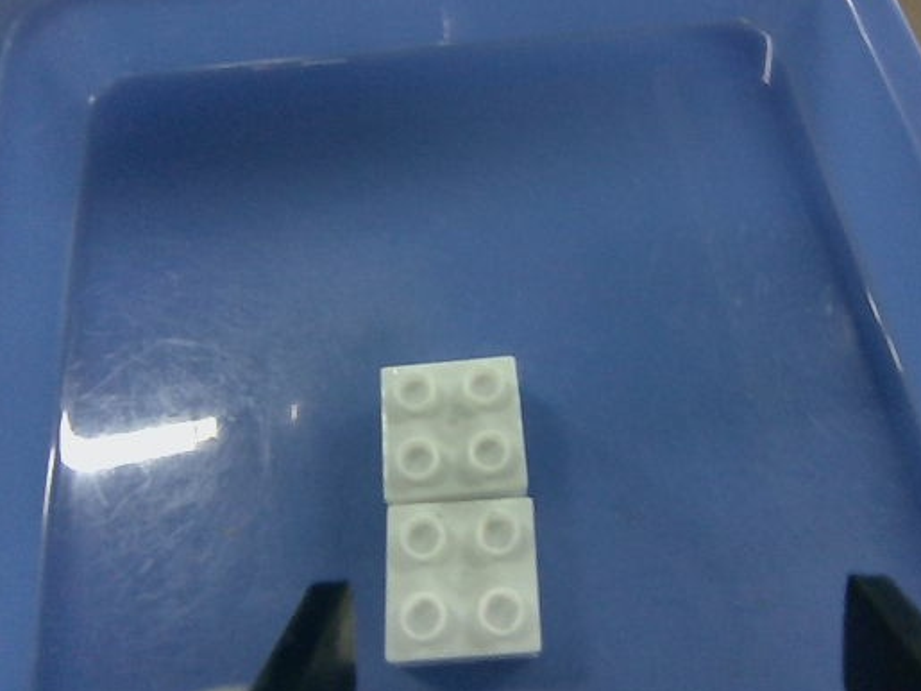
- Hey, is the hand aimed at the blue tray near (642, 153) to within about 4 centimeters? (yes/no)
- no
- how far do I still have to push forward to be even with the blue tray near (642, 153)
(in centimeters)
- 10.1 centimeters
